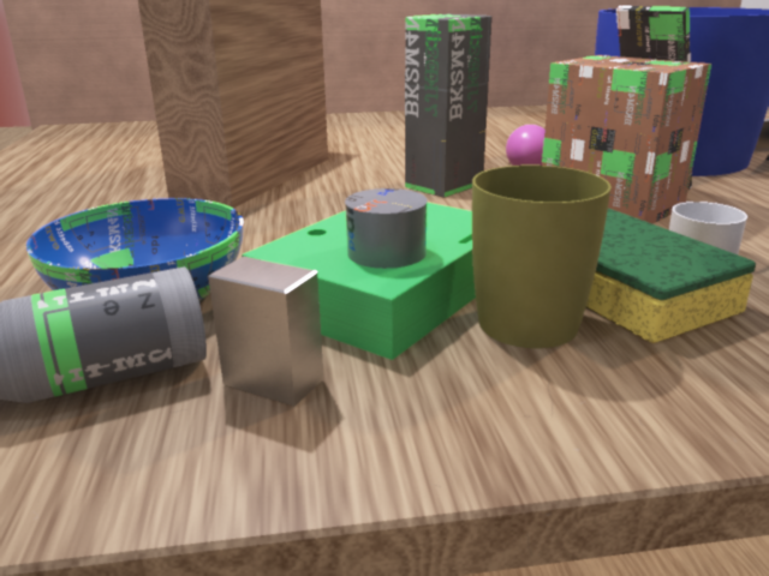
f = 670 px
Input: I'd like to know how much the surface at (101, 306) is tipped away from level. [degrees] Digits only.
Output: 34
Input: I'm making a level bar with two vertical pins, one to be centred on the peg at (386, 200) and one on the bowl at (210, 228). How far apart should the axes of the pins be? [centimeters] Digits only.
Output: 14
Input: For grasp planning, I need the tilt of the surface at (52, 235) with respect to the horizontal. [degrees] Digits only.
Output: 81
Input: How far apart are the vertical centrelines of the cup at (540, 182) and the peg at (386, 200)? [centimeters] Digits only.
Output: 8
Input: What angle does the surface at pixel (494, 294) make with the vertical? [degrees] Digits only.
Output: 6
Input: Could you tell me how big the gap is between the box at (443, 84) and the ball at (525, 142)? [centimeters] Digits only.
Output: 4
